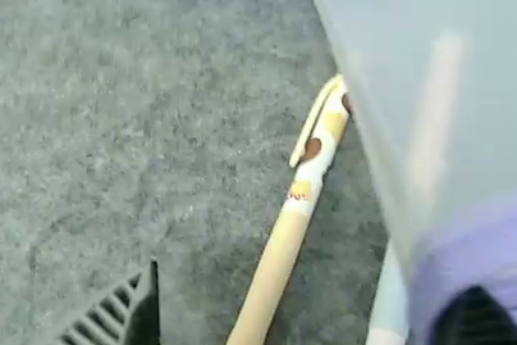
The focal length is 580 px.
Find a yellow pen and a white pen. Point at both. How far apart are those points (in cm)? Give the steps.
Yellow pen: pixel (282, 262), depth ≈ 20.0 cm
White pen: pixel (387, 319), depth ≈ 18.7 cm
Gap across the image ≈ 3.6 cm
Depth gap = 20.0 - 18.7 = 1.3 cm
Distance = √(gap across the image² + depth gap²) = √(3.6² + 1.3²) = 3.8 cm
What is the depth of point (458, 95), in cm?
20.8
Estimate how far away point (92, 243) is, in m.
0.214
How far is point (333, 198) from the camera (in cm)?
21.7
